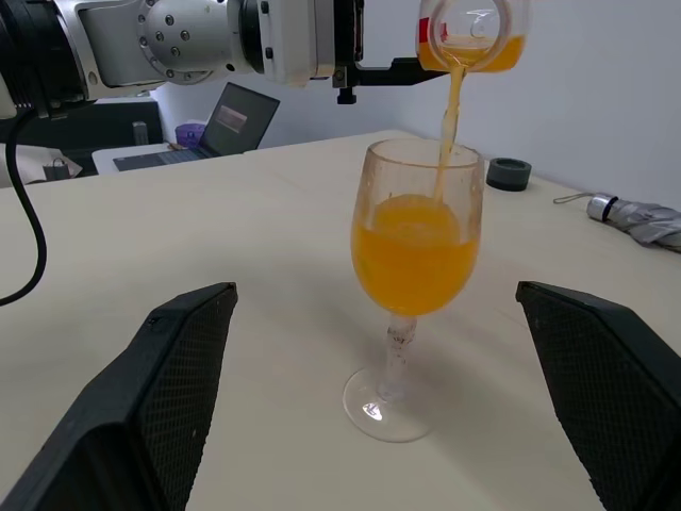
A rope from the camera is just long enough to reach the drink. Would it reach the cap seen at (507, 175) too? No.
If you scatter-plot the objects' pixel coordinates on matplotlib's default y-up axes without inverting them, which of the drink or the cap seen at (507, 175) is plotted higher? The drink.
